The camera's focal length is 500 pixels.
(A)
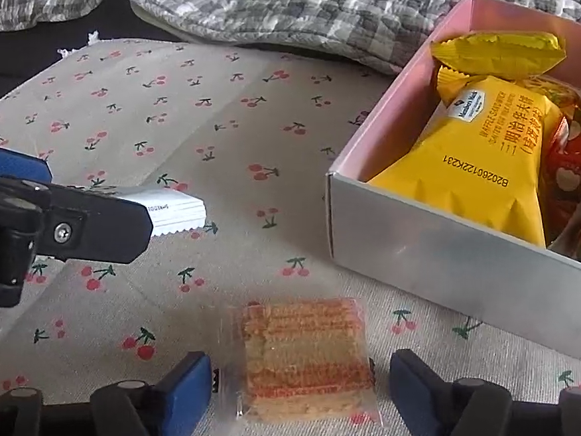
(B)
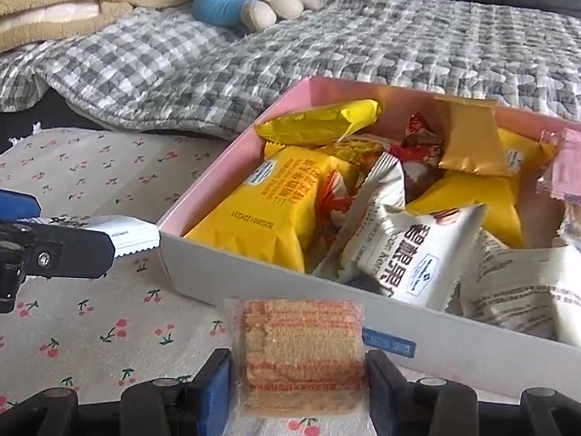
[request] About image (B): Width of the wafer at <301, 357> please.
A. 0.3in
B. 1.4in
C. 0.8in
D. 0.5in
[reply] B
